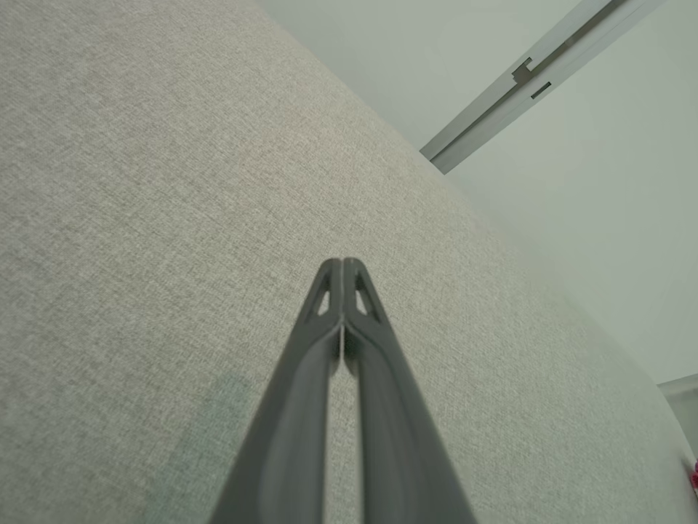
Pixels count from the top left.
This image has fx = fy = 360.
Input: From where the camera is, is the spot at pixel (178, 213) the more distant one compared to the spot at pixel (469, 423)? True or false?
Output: False
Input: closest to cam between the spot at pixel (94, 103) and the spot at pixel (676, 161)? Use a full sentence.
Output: Between the spot at pixel (94, 103) and the spot at pixel (676, 161), the one closer to the camera is the spot at pixel (94, 103).
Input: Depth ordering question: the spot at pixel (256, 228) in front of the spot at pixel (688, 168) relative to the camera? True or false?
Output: True
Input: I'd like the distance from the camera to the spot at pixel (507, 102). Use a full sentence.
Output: The depth at the spot at pixel (507, 102) is 0.628 m.
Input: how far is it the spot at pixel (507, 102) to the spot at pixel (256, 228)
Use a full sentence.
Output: The 3D distance between the spot at pixel (507, 102) and the spot at pixel (256, 228) comes to 0.614 m.
